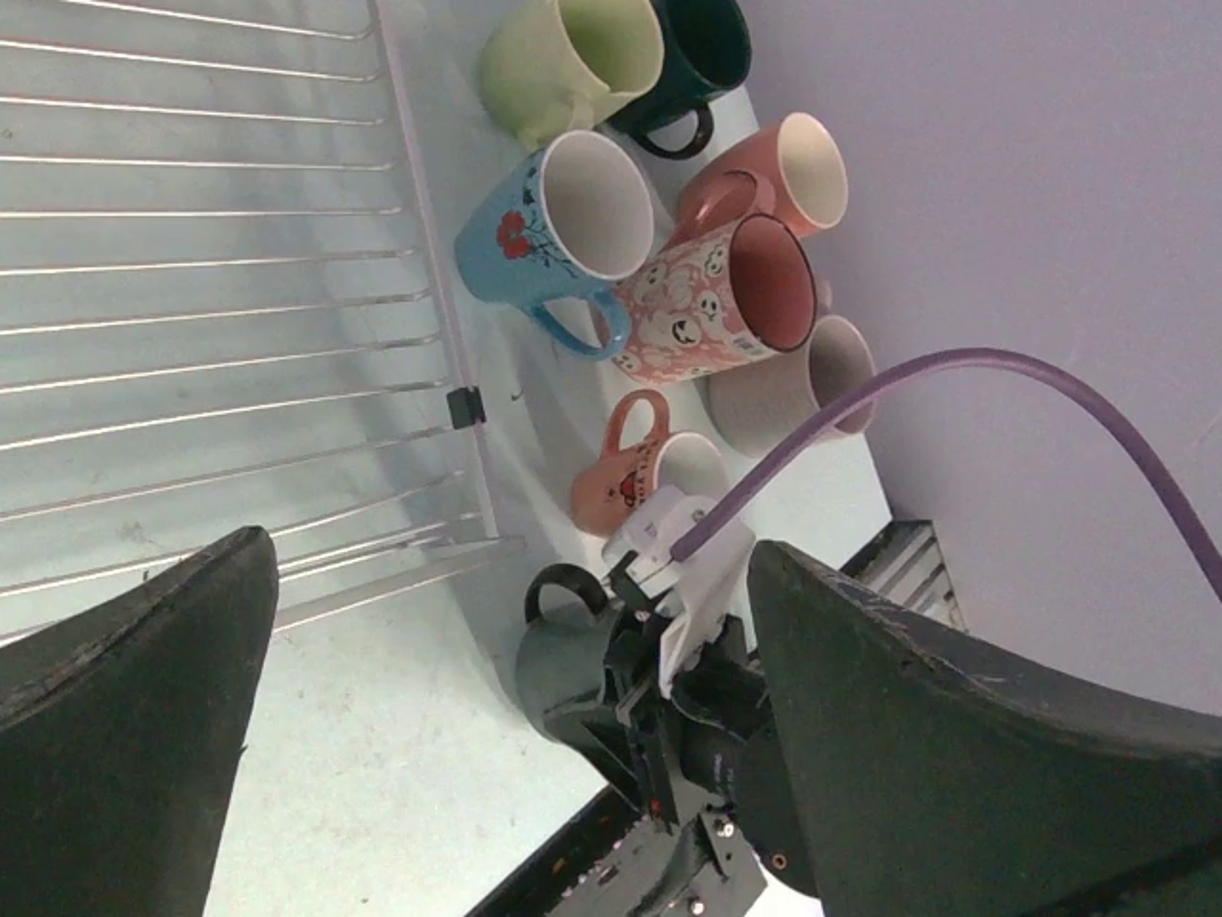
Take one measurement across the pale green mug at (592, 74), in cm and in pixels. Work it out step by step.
Physical size ≈ 11.3 cm
Endpoints: (480, 74), (659, 74)
Size in pixels = 659 - 480 = 179 px
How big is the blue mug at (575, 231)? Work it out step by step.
Physical size ≈ 10.8 cm
Endpoints: (527, 315), (623, 149)
Size in pixels = √((623 - 527)² + (315 - 149)²) = 192 px
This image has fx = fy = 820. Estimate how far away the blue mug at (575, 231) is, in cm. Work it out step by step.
Distance from the camera = focal length × physical size / size in pixels = 820 × 10.8 / 192 = 46.1 cm
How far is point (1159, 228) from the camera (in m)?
0.58
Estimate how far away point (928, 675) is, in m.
0.09
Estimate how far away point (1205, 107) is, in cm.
54.2
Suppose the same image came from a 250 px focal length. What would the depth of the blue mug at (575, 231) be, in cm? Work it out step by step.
Distance from the camera = focal length × physical size / size in pixels = 250 × 10.8 / 192 = 14.1 cm
